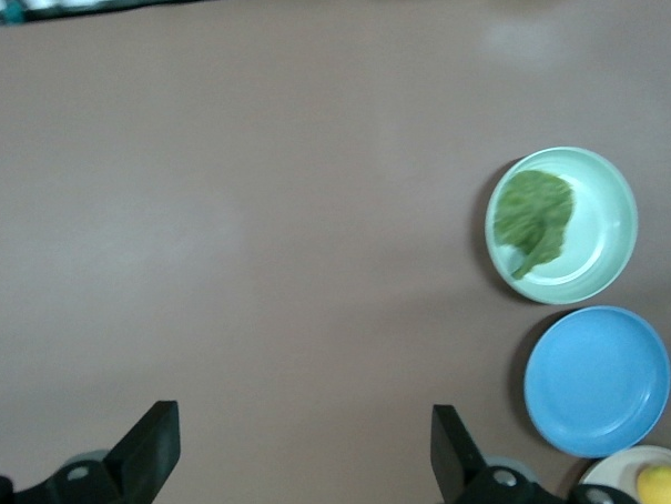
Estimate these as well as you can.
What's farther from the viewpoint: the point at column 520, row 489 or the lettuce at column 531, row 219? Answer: the lettuce at column 531, row 219
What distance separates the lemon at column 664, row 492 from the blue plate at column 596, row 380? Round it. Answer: 0.15 m
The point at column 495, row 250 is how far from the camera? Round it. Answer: 0.54 m
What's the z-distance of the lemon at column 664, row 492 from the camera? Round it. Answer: 0.54 m
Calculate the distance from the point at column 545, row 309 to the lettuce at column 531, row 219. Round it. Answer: 0.12 m
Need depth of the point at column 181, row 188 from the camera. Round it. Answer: 0.53 m
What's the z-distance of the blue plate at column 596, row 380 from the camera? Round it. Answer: 0.57 m
